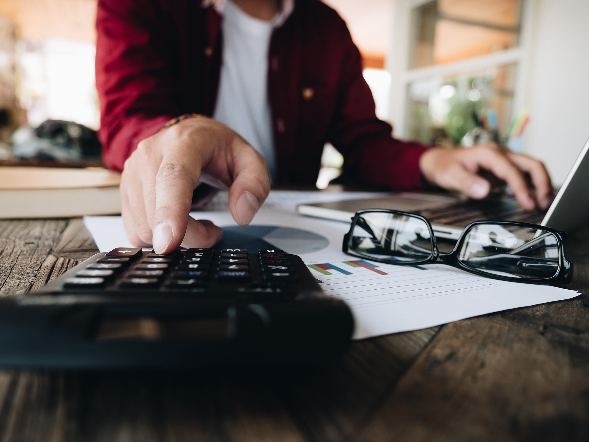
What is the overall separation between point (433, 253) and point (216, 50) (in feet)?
2.56

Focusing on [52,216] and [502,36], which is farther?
[502,36]

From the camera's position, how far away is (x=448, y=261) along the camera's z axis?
31cm

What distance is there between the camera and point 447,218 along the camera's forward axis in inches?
17.3

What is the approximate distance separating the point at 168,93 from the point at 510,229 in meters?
0.63

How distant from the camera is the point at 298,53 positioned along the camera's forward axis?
996 mm

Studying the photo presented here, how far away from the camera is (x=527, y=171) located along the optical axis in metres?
0.60

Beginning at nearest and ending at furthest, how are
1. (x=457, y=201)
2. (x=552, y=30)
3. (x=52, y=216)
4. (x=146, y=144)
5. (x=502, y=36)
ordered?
1. (x=146, y=144)
2. (x=52, y=216)
3. (x=457, y=201)
4. (x=552, y=30)
5. (x=502, y=36)

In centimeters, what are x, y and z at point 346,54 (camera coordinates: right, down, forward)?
(15, -47, 105)

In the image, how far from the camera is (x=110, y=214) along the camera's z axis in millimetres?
487

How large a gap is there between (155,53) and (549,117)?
153cm

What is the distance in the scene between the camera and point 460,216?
0.46m

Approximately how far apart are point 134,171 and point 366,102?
85 cm

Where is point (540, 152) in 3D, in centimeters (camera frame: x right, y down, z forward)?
(102, -29, 154)

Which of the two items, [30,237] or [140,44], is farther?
[140,44]

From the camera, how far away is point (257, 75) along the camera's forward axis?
997mm

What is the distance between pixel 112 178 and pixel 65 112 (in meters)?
6.01

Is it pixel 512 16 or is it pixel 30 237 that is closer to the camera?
pixel 30 237

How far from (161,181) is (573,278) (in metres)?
0.35

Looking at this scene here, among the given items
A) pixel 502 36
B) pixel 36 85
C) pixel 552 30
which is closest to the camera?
pixel 552 30

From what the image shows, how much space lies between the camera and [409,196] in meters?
0.75

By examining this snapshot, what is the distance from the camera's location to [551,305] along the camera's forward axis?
242 millimetres

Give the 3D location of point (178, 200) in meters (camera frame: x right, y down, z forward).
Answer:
(-0.09, -0.02, 0.27)
